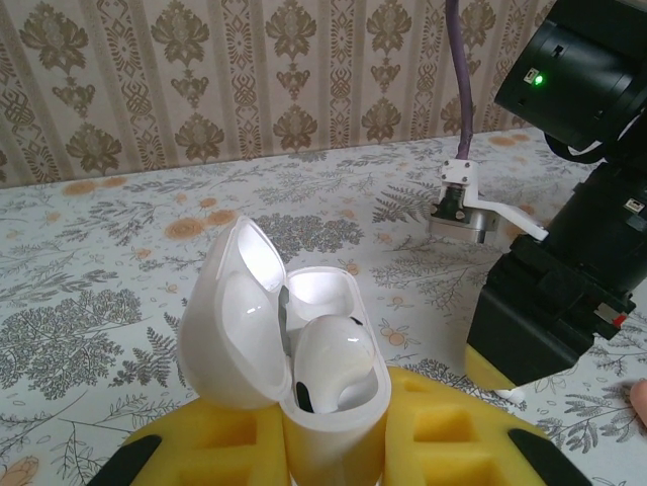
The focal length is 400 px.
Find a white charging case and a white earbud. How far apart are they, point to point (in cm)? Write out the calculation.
White charging case: at (235, 361), depth: about 6.0 cm
White earbud: at (336, 348), depth: about 7.0 cm
Gap across the image: about 1.6 cm
Depth gap = 7.0 - 6.0 = 1.0 cm
Total distance = sqrt(gap across the image^2 + depth gap^2) = sqrt(1.6^2 + 1.0^2) = 1.9 cm
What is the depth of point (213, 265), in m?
0.08
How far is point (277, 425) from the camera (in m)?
0.07
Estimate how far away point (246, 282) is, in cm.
8.1
